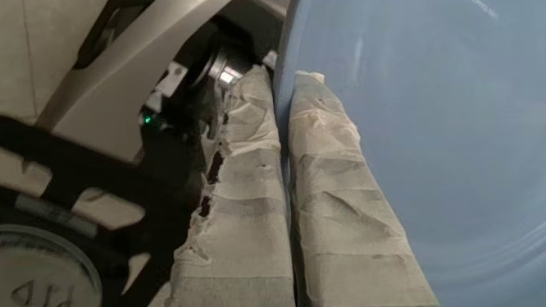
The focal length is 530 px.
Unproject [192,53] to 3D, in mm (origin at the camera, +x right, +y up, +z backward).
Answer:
(-144, 177, -925)

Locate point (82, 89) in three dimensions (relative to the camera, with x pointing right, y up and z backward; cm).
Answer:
(-31.9, 10.7, -86.1)

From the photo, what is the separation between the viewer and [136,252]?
282 mm

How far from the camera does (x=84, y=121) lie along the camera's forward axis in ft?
2.896

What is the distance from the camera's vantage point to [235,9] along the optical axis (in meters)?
0.880

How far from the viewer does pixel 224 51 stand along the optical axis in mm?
937

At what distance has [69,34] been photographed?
1.042 metres

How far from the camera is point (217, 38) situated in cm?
92.9

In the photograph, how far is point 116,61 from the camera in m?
0.844

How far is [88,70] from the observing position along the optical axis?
0.859 meters

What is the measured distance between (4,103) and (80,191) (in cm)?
93.8

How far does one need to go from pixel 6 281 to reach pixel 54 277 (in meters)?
0.021

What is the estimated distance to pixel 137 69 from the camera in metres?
0.856

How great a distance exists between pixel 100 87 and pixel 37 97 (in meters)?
0.321

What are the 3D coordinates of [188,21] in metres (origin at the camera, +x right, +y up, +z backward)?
(-0.136, 0.213, -0.837)
